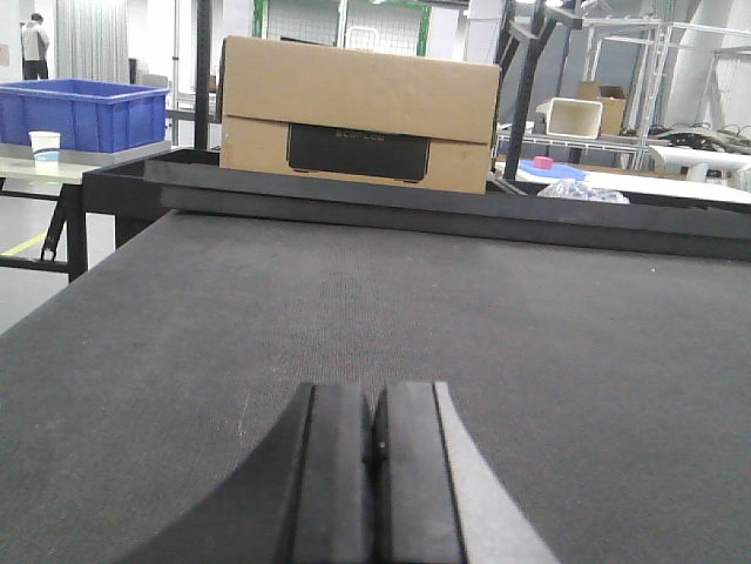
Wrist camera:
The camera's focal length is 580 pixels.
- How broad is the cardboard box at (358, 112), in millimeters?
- 212 mm or so.
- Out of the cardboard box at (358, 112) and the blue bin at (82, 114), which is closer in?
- That's the cardboard box.
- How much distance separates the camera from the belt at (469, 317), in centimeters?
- It's 65.0 cm away.
